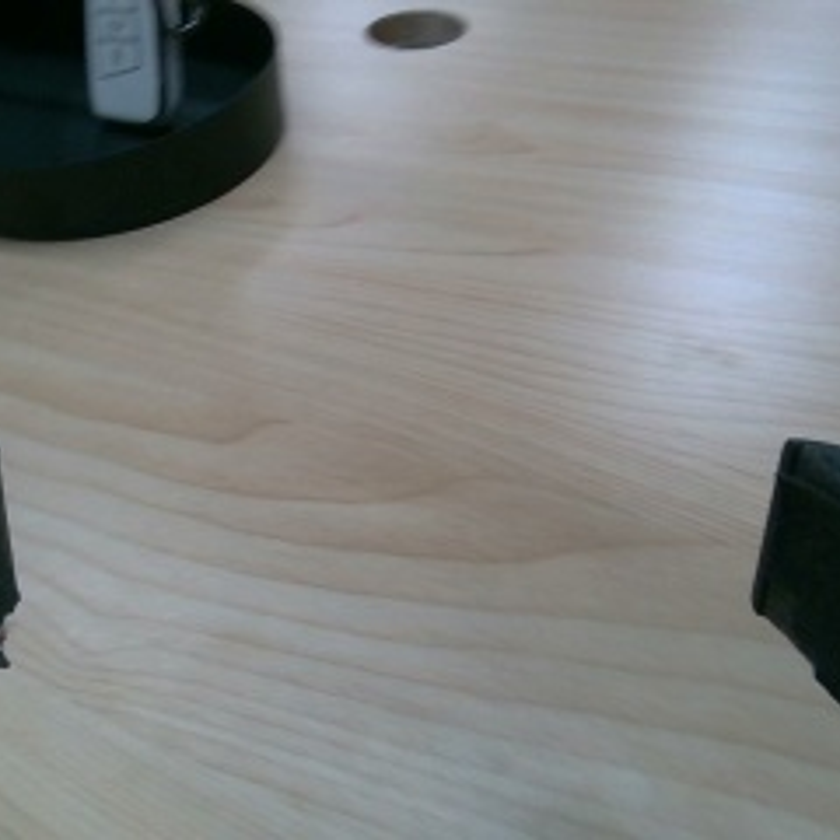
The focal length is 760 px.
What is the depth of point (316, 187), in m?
0.28
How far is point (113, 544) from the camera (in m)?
0.18
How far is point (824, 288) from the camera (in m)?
0.22
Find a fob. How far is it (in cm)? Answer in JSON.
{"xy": [134, 47], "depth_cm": 29.5}
